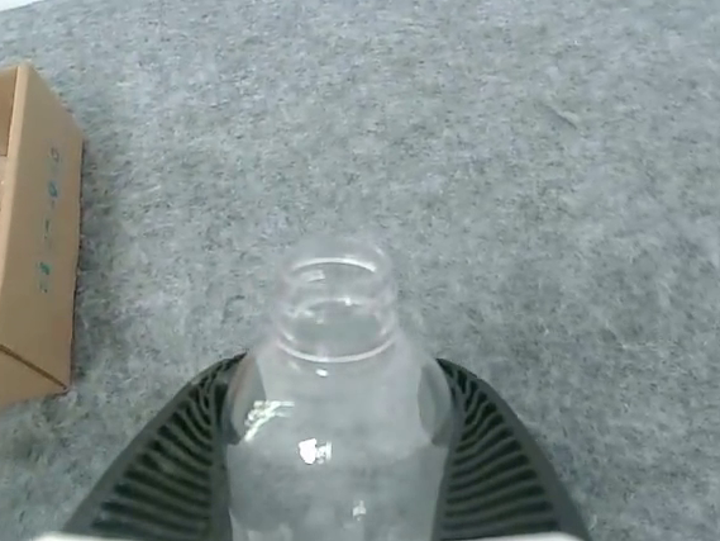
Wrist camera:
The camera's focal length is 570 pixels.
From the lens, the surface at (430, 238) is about 26 centimeters away.
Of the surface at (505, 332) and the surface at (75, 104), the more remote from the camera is the surface at (75, 104).
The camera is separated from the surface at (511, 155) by 27 centimeters.
